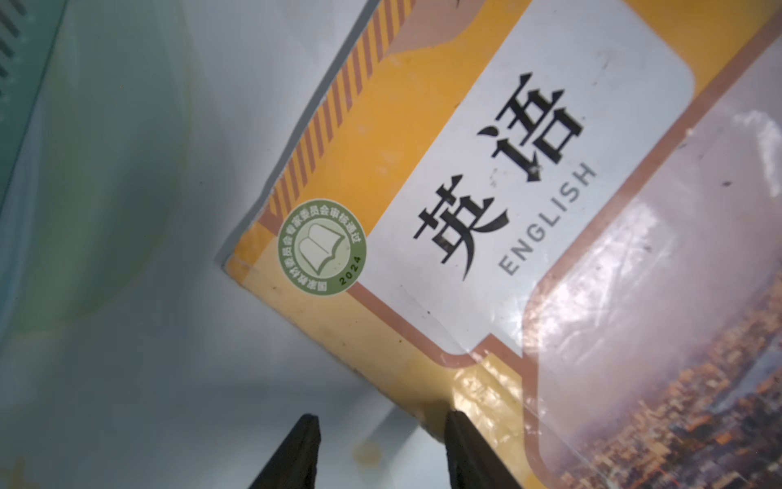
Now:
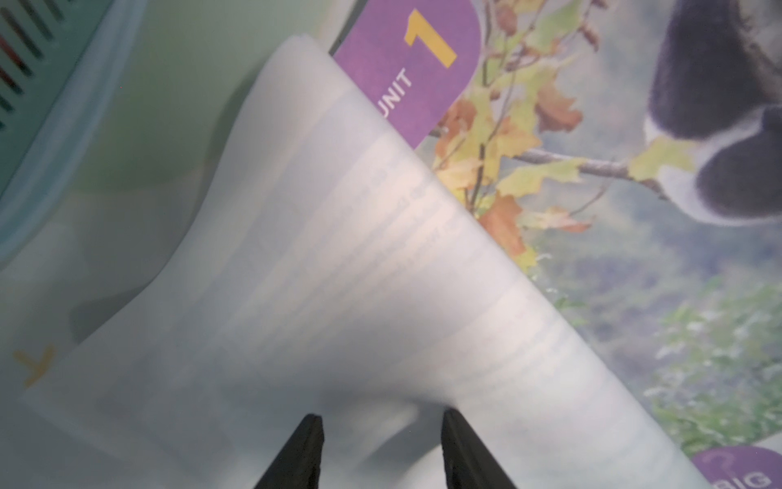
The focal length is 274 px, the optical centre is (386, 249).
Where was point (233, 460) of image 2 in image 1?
out of view
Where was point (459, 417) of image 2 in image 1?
on the gripper
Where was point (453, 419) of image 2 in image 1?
on the gripper
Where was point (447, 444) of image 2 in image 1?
on the gripper
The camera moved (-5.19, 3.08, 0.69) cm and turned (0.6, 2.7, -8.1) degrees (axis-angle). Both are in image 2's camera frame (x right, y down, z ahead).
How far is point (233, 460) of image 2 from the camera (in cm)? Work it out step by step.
Same point in image 1: out of view, so can't triangulate
Estimated depth ≈ 11.2 cm
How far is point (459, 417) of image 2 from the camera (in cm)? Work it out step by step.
Same point in image 1: it moves with the camera, so can't triangulate
Estimated depth ≈ 8.0 cm
